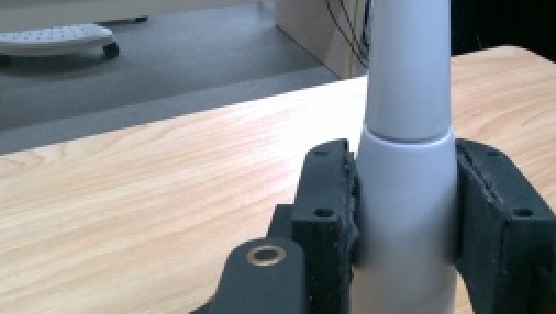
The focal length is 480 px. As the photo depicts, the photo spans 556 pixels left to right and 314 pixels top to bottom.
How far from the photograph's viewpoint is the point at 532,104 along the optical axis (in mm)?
419

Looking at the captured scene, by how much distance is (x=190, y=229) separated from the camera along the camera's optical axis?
298 millimetres

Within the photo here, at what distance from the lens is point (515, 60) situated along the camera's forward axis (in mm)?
498

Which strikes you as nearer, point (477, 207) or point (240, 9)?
point (477, 207)

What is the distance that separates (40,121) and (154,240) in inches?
49.96

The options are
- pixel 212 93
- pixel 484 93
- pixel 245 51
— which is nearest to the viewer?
pixel 484 93

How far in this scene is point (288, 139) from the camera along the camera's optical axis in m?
0.37

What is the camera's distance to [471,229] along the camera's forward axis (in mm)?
86

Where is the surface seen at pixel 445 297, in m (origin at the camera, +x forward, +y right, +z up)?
(0.097, 0.035, -0.030)

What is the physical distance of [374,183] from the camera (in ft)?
0.30

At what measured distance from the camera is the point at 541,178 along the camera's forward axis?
33.3 cm

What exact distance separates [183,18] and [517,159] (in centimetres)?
185.8

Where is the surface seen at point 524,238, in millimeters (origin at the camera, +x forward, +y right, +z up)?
(70, 39, -13)

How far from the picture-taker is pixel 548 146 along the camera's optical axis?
0.36 metres

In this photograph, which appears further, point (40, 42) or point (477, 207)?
point (40, 42)

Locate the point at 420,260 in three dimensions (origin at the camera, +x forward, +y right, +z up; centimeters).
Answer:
(9.1, 2.8, -2.0)

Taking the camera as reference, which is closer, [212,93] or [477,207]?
[477,207]

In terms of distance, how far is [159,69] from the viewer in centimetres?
167.4

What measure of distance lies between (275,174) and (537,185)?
0.627 ft

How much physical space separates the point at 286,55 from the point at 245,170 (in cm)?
147.8

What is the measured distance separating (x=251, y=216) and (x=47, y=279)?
11.3cm

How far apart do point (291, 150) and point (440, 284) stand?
0.27 metres

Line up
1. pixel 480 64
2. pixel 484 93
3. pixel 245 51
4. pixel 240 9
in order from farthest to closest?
pixel 240 9 → pixel 245 51 → pixel 480 64 → pixel 484 93
